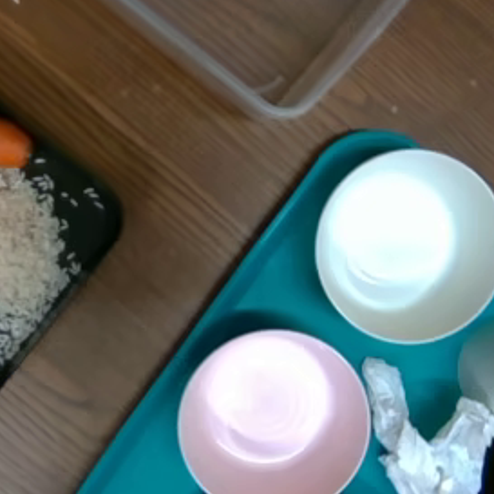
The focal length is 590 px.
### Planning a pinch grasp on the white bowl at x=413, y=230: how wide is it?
around 11.9cm

